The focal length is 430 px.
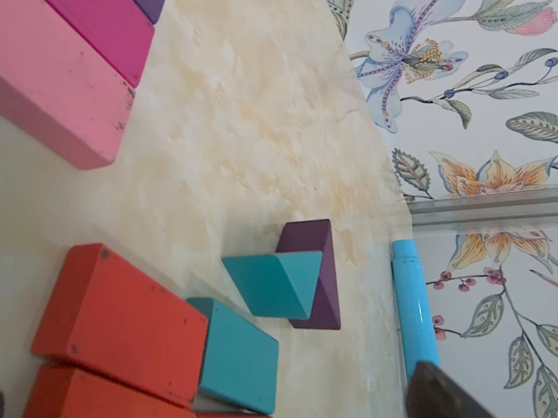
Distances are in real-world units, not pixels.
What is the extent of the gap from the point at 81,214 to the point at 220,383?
8.1 cm

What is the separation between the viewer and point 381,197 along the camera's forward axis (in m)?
0.54

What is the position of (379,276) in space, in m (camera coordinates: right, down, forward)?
(0.098, 0.061, 0.480)

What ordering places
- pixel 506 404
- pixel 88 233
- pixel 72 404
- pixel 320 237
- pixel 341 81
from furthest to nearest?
1. pixel 506 404
2. pixel 341 81
3. pixel 320 237
4. pixel 88 233
5. pixel 72 404

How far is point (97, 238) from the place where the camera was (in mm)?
136

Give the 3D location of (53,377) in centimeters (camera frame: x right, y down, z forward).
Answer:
(-6.0, 4.1, 11.1)

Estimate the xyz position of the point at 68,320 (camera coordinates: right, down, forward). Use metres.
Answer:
(-0.056, 0.028, 0.111)

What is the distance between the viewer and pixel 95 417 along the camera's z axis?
11.5cm

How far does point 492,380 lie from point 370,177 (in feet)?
1.02

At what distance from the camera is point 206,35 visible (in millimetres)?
209

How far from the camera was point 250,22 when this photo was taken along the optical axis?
0.26 m

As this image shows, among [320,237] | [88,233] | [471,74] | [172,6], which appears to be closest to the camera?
[88,233]

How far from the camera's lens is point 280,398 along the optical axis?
0.24 m

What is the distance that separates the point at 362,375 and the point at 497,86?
37.5cm

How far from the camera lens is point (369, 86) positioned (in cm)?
58.2

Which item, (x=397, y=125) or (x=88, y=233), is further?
(x=397, y=125)

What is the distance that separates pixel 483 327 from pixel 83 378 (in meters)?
0.65

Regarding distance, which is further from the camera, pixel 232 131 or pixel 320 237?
pixel 320 237

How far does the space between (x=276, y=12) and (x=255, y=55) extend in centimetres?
6.3

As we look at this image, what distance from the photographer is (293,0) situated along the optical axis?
33.9cm

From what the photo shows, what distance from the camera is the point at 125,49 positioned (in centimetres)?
13.3

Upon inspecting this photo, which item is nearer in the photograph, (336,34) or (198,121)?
(198,121)

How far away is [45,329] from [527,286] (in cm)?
68.4
